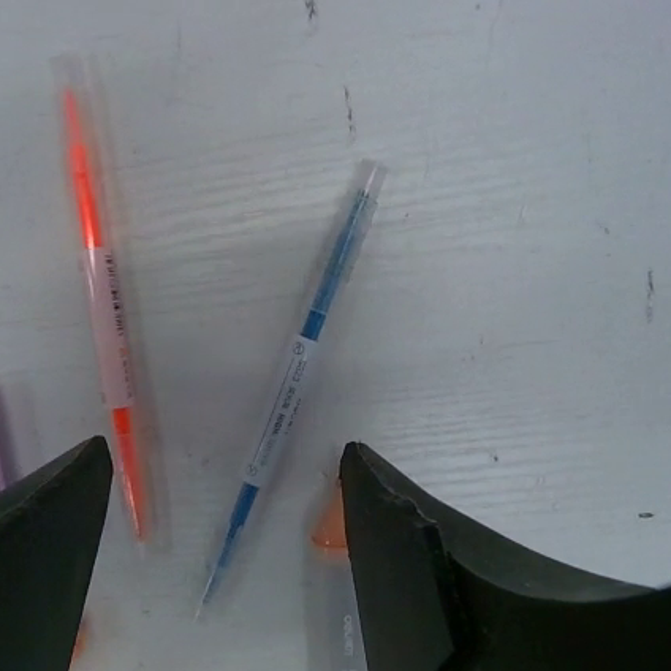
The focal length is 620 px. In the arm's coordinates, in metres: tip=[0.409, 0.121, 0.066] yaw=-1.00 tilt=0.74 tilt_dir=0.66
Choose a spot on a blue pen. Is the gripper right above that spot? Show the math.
Blue pen: at (298, 382)
Going straight down, the gripper lands at: (243, 419)
Offset right in the image ≈ 0.018 m
Offset up in the image ≈ 0.013 m
Image right, in the arm's axes = (cos(yaw), sin(yaw)) = (cos(-1.00), sin(-1.00)) = (0.540, -0.841)
Image up, in the arm's axes = (-sin(yaw), cos(yaw)) = (0.841, 0.540)
Move = offset right × image right + offset up × image up = 0.018 × (0.540, -0.841) + 0.013 × (0.841, 0.540) = (0.021, -0.008) m
Target = tip + move = (0.409, 0.121) + (0.021, -0.008) = (0.430, 0.113) m
Length of the move = √(0.021² + (-0.008)²) = 0.022 m
Lined up (within 0.02 m)? 0.022 ≥ 0.02, so no
